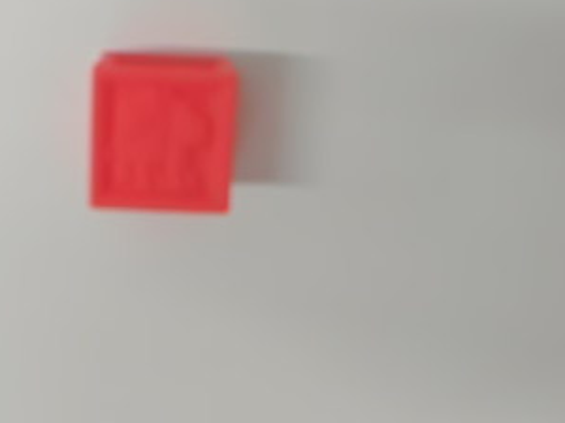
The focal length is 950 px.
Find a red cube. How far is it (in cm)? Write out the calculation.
Pixel: (162, 106)
Edges: (93, 130), (234, 135)
Size in the image = √((234 − 93)² + (135 − 130)²) = 141 px
Actual size ≈ 5.3 cm
Distance from the camera = focal length × actual size ÷ size in the image = 950 × 5.3 ÷ 141 = 35.7 cm
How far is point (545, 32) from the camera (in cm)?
39.5
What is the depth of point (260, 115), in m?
0.404
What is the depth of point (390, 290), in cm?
42.6
